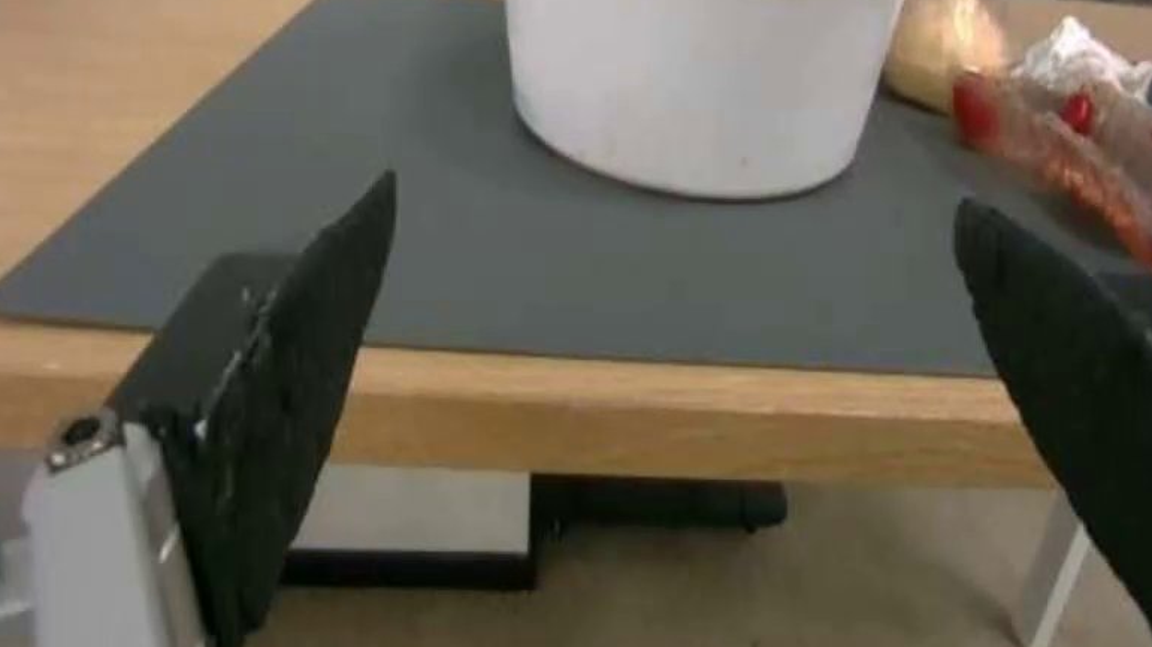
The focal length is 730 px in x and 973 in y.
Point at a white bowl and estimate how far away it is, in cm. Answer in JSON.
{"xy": [701, 24], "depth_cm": 30.2}
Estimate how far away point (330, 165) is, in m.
0.336
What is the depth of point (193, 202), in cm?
29.7
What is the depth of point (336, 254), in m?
0.108
